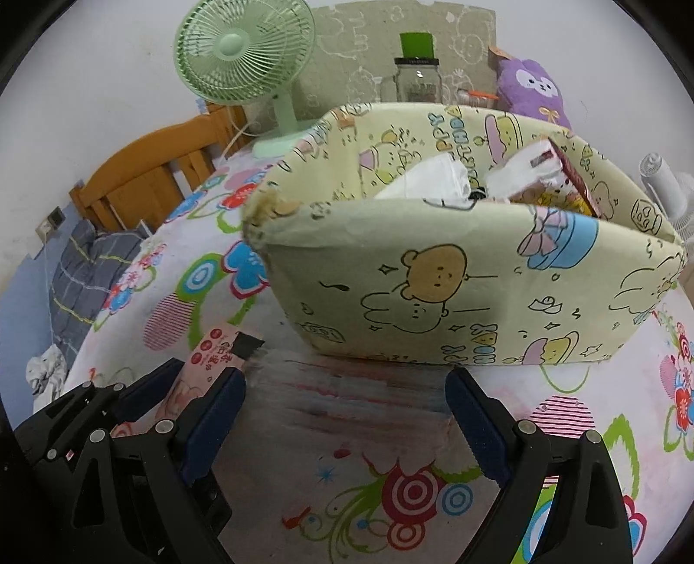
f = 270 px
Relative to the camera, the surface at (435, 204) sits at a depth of 6.2 centimetres.
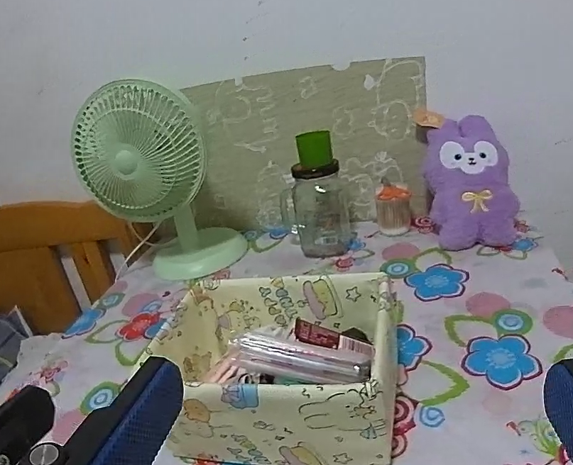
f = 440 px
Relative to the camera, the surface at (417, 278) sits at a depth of 55.7 centimetres.
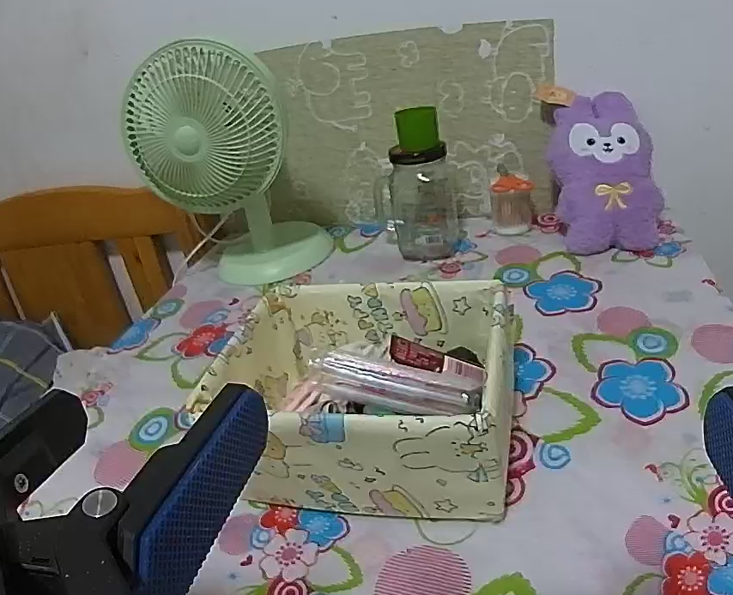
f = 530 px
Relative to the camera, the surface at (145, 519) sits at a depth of 7.6 centimetres.
